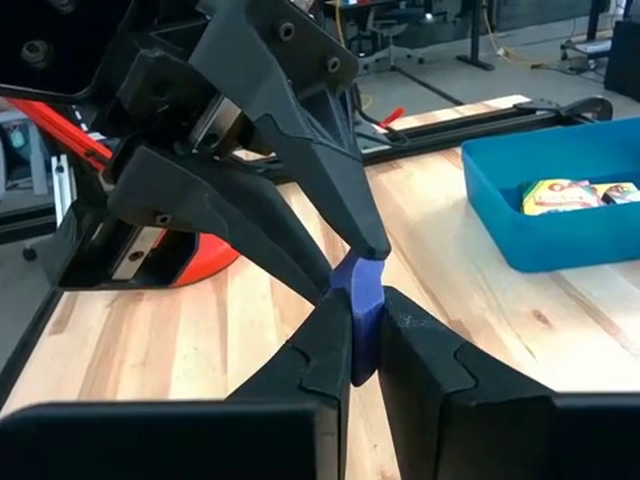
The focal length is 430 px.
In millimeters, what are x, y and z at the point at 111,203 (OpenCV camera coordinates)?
(-69, -12, 146)

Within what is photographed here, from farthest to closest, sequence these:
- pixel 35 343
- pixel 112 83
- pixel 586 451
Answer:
pixel 35 343, pixel 112 83, pixel 586 451

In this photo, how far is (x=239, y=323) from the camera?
15.93 inches

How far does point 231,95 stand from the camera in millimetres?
125

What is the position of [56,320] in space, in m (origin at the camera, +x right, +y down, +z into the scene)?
(-0.272, 0.083, 0.454)

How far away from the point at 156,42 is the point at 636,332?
37.0cm

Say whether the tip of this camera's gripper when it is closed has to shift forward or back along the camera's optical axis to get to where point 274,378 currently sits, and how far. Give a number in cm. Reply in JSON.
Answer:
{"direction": "back", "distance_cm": 4.5}

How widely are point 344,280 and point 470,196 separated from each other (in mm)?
444

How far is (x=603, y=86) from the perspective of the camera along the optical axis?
313.2cm

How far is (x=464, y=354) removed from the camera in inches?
2.82

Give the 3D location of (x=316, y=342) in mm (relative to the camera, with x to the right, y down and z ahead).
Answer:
(-1, 18, 76)

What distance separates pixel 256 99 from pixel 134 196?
2.11 inches

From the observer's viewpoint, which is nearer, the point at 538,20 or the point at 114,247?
the point at 114,247

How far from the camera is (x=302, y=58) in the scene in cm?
14.0

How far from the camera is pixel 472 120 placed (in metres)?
0.718

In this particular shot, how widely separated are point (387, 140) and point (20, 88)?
1.923 feet

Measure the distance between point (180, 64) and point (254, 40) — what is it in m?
0.030

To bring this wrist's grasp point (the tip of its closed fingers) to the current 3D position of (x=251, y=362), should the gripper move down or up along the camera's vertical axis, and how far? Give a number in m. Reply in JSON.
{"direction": "down", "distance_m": 0.083}

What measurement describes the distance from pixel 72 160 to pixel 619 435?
647mm

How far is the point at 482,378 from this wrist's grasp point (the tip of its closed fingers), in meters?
0.047

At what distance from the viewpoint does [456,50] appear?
449.7 centimetres

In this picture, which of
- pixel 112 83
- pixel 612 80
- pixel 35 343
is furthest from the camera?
pixel 612 80

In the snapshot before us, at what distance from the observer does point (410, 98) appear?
3.536 m

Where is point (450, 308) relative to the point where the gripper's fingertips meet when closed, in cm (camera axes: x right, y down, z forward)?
(10.0, 4.1, 26.9)

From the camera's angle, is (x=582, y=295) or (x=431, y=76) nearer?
(x=582, y=295)

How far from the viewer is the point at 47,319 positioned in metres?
0.457

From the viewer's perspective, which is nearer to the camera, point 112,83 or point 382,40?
point 112,83
